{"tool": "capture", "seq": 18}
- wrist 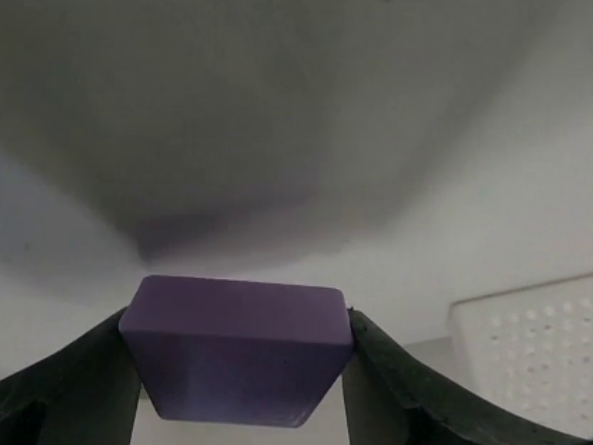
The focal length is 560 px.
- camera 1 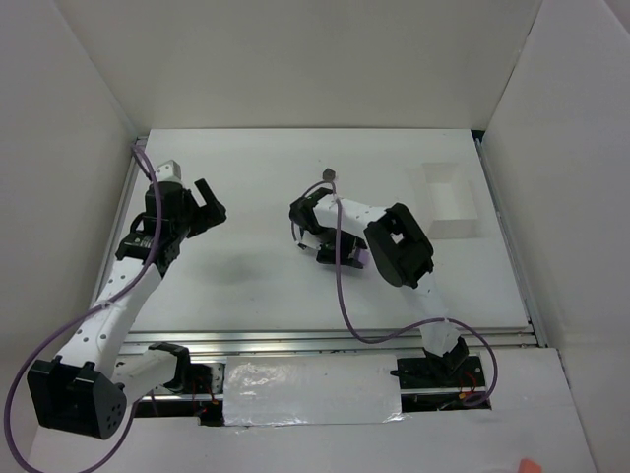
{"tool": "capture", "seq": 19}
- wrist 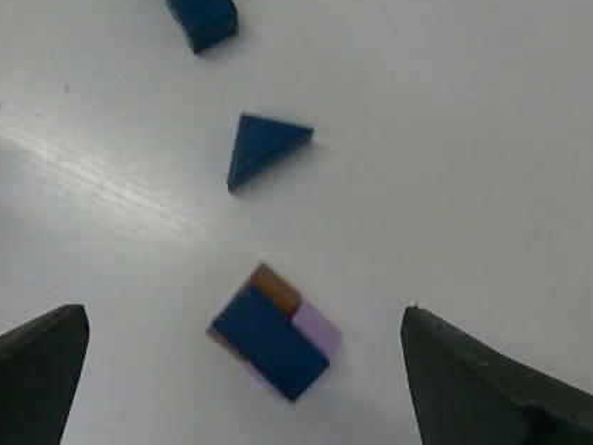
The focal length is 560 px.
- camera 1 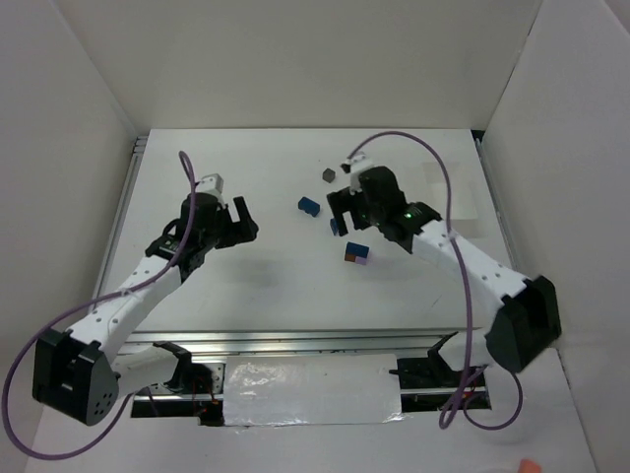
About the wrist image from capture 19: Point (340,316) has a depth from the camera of 32.4 cm.
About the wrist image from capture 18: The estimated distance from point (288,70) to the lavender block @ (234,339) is 6.6 cm.
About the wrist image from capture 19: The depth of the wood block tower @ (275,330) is 28.1 cm.
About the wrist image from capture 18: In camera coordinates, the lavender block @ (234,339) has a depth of 11.9 cm.
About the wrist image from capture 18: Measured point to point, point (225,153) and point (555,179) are 8.6 cm apart.
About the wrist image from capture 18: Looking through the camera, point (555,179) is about 13.5 cm away.
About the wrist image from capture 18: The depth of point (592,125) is 10.8 cm.
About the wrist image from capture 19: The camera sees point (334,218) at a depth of 32.9 cm.
